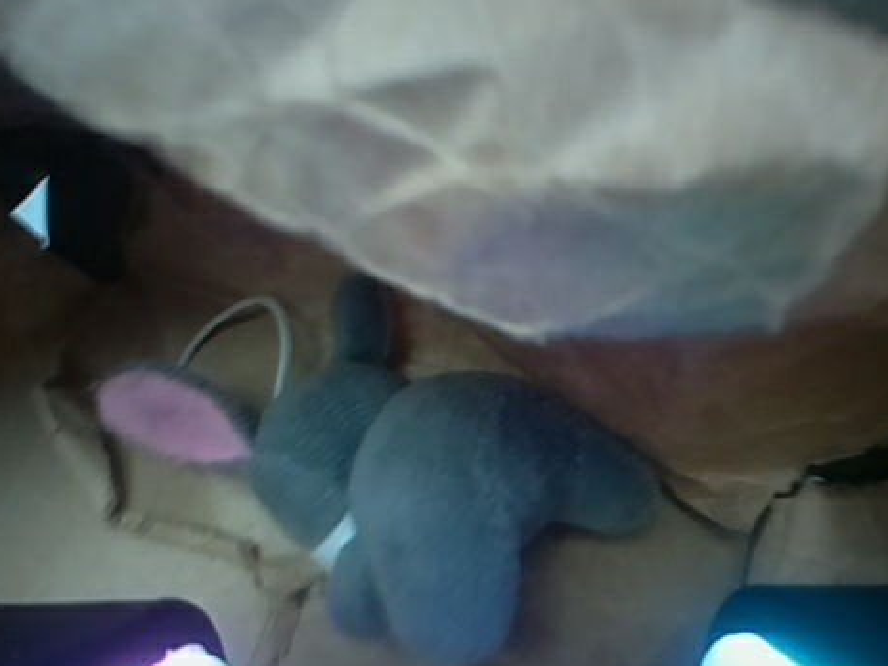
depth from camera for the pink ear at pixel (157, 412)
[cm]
10.7 centimetres

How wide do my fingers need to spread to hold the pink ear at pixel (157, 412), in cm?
1.4 centimetres

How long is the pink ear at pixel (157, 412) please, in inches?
1.1 inches

